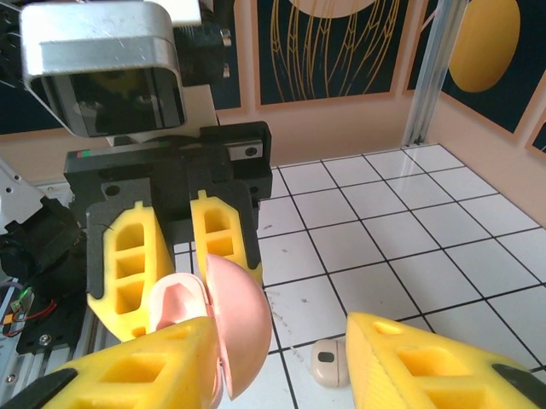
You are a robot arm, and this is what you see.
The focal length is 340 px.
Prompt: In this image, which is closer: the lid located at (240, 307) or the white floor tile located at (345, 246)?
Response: the lid

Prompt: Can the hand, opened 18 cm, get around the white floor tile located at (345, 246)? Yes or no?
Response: yes

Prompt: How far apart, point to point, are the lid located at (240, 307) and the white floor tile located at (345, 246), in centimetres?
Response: 47.3 cm

